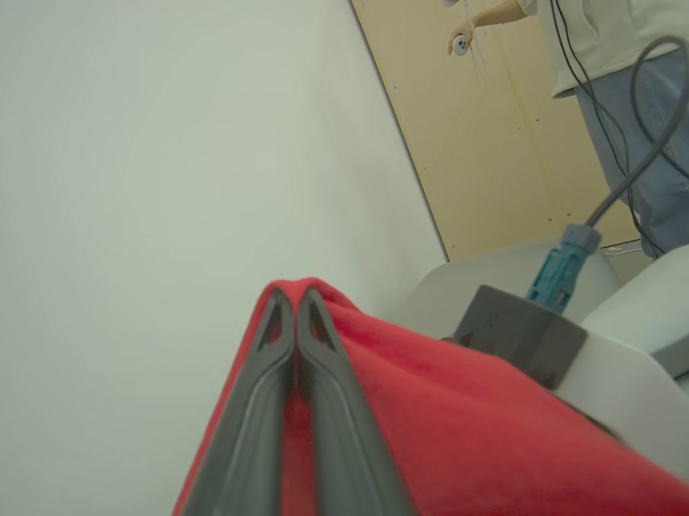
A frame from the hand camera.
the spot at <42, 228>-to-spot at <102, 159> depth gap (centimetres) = 11.4
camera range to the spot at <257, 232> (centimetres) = 98.7
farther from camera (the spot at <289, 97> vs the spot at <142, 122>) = spot at <289, 97>
